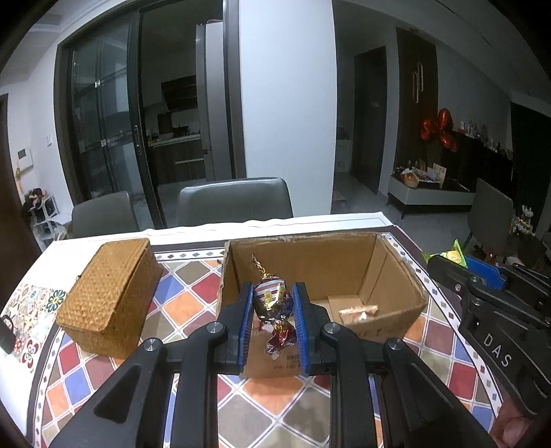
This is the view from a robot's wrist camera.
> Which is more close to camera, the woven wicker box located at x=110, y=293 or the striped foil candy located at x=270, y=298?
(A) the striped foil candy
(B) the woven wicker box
A
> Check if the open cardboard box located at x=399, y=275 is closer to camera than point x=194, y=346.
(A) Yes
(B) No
B
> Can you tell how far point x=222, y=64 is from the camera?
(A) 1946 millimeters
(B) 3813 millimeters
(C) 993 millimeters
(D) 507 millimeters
C
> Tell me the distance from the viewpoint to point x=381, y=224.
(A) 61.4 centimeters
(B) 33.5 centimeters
A
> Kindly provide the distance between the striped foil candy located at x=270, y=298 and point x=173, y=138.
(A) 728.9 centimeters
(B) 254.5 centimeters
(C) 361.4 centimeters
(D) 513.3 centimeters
C
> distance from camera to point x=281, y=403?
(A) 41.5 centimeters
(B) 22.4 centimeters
B
